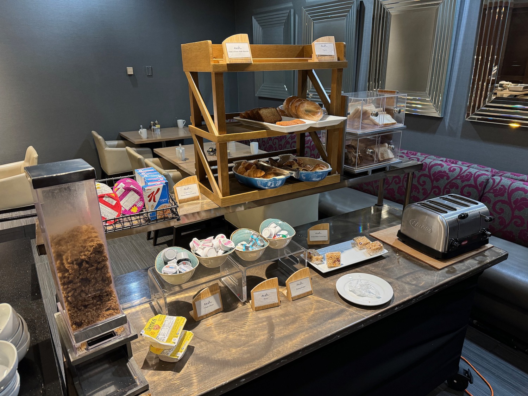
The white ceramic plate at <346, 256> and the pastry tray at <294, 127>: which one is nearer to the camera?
the pastry tray
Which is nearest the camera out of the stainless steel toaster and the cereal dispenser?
the cereal dispenser
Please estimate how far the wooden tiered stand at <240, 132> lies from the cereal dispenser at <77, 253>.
around 0.65 m
